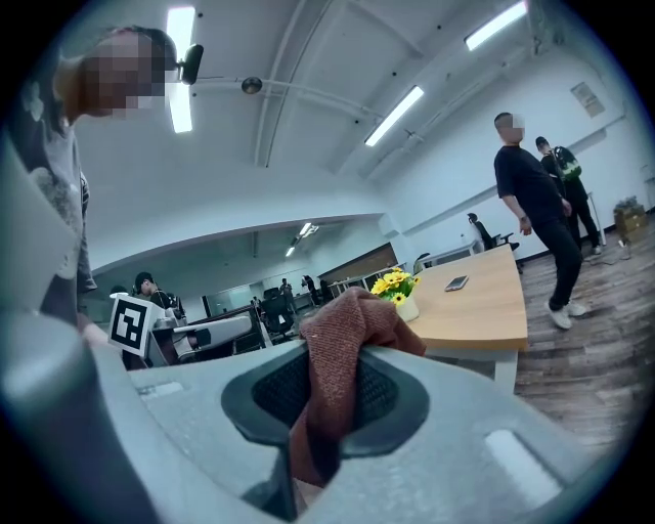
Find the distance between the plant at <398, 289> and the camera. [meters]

About 0.511 m.

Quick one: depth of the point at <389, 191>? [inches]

About 138.6 in.

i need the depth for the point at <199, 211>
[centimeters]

About 181.7 cm.

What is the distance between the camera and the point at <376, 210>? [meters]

About 3.530 m.

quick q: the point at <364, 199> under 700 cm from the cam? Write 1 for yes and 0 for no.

1

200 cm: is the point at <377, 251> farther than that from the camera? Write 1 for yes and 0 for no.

1

